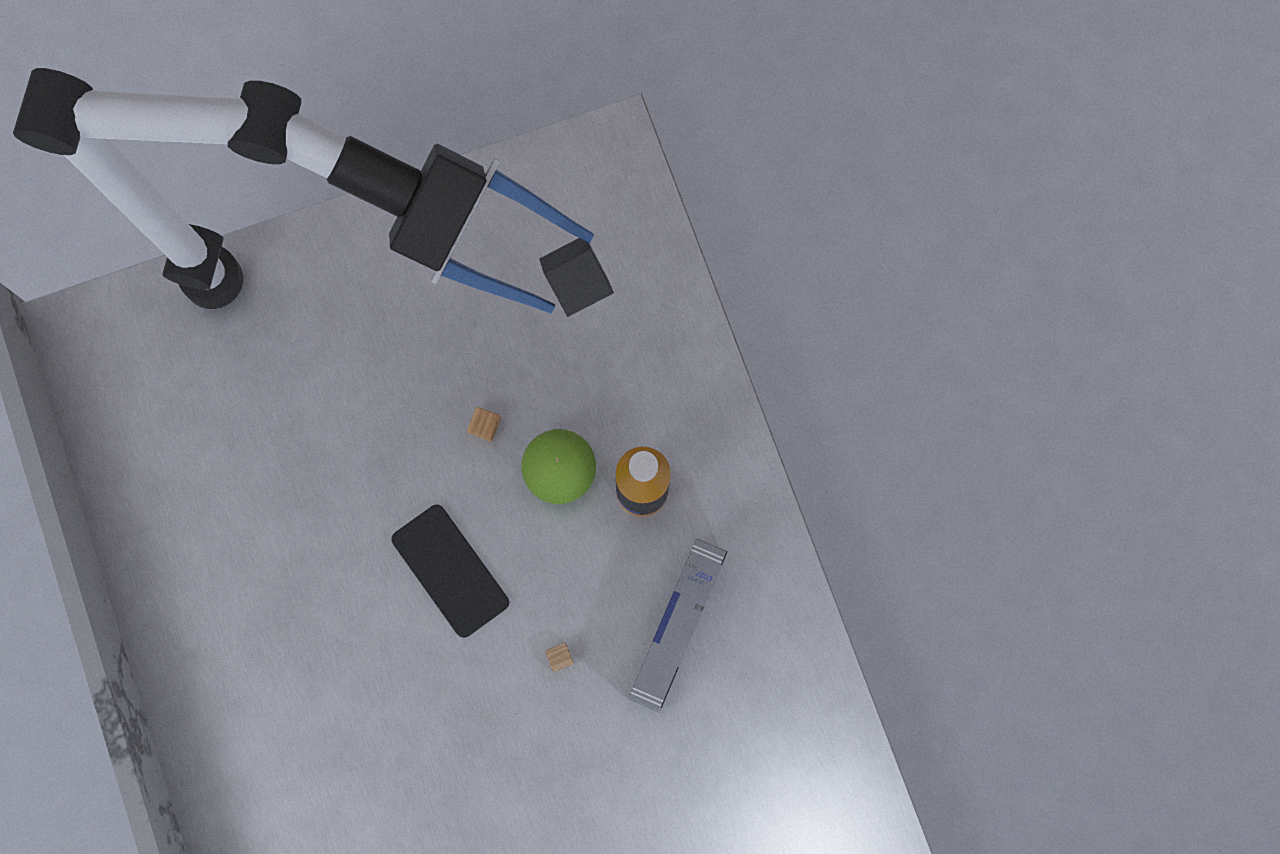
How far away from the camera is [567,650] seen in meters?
1.910

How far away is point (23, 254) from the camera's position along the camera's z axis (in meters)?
2.856

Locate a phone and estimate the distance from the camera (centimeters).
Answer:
(450, 571), 194.2 centimeters

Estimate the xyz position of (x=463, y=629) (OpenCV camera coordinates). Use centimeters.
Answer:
(-19.7, 22.6, 193.0)

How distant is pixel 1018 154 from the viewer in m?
2.902

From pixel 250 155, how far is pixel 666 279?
599 millimetres

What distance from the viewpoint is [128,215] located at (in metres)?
1.716

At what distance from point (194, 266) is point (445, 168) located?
0.452 m

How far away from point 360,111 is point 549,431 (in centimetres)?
117.8

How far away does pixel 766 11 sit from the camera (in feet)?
9.669

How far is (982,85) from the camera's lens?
2925mm

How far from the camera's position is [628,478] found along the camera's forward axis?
1.826 m

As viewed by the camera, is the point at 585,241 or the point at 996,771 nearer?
the point at 585,241

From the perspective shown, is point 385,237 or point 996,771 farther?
point 996,771

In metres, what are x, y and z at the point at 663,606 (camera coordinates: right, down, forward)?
(0.026, 0.202, 1.944)

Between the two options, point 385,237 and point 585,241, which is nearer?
point 585,241

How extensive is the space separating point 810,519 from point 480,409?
37.49 inches

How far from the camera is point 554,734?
6.288ft
